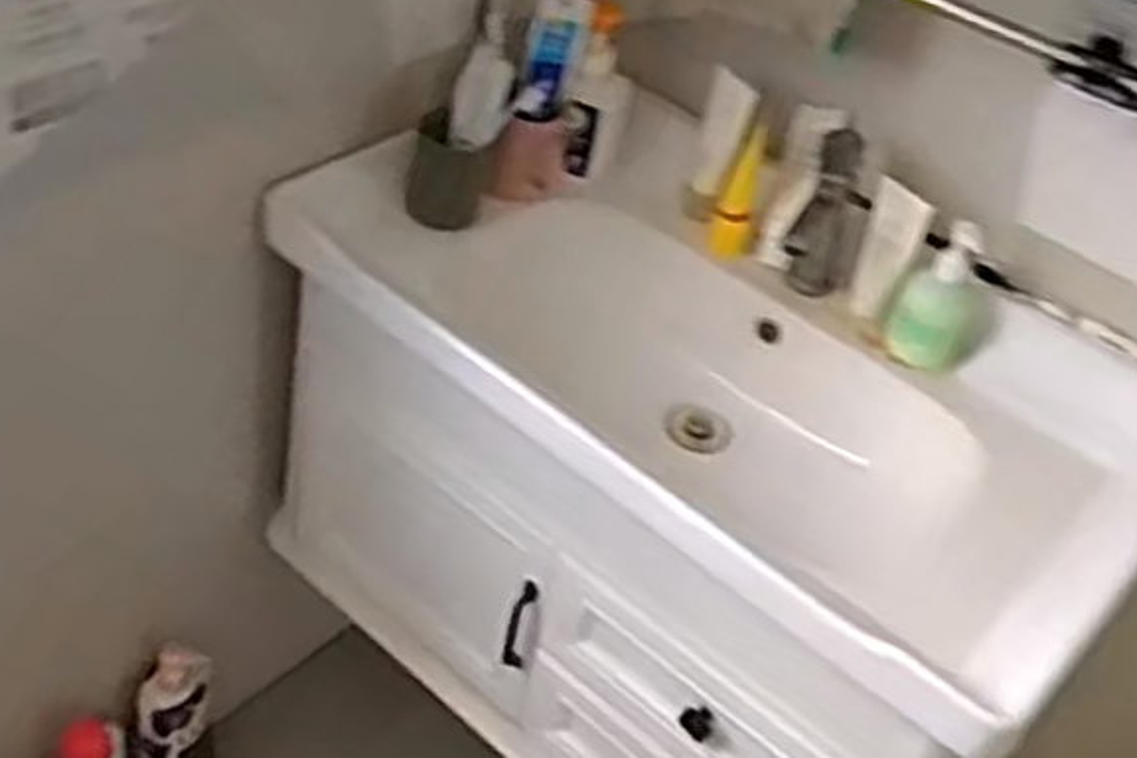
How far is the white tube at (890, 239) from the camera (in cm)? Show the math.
Endpoints: (909, 188), (865, 321)
Actual span ≈ 13.7 cm
Span in pixels = √((909 − 865)² + (321 − 188)²) = 140 px
Focal length ≈ 1360 px
Distance = focal length × actual span ÷ span in pixels = 1360 × 13.7 ÷ 140 = 133.1 cm
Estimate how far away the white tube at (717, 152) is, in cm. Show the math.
Endpoints: (738, 75), (701, 220)
Actual span ≈ 15.7 cm
Span in pixels = √((738 − 701)² + (220 − 75)²) = 150 px
Distance = focal length × actual span ÷ span in pixels = 1360 × 15.7 ÷ 150 = 142.3 cm
